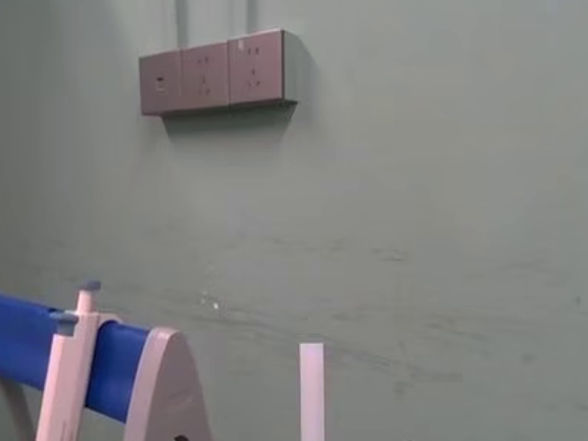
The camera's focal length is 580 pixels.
(1) What is the distance between the camera and point x=310, y=55? No need to be exact. Write numbers in words.
Solution: Seven hundred sixty-two millimetres.
(2) depth of point x=155, y=27
No need to be exact. Write numbers in words.
Solution: Nine hundred six millimetres.
(3) Please report how much more distance separates the camera from point x=192, y=208 than from point x=392, y=62. No need to be exact. Write numbers in words.
Solution: One hundred eighty-four millimetres.
(4) Depth estimate for point x=6, y=6, please. No need to be exact. Write numbers in words.
Solution: One thousand one hundred eighteen millimetres.
(5) Report the point-to-point distance between point x=102, y=387 and point x=351, y=428. No need to be exact. Write numbers in words.
Solution: Four hundred eighteen millimetres.
